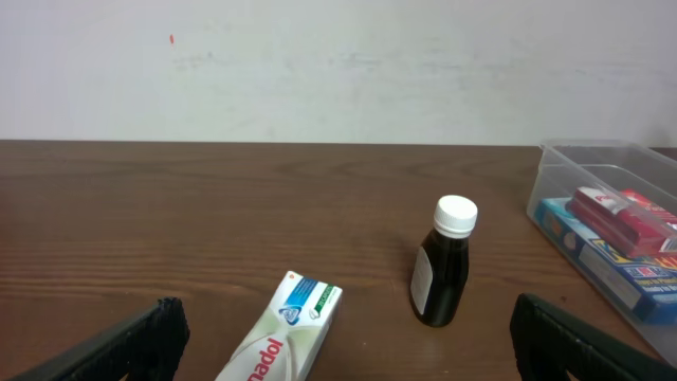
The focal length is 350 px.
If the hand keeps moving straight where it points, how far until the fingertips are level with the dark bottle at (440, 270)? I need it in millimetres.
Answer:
141 millimetres
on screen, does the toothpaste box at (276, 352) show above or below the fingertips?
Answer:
below
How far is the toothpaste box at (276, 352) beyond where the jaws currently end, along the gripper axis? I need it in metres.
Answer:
0.091 metres
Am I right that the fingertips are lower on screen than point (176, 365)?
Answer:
no
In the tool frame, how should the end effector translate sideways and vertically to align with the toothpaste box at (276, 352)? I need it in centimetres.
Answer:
left: 4.4 centimetres, down: 13.0 centimetres
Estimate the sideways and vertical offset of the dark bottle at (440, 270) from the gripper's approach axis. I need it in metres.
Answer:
right: 0.077 metres, down: 0.100 metres
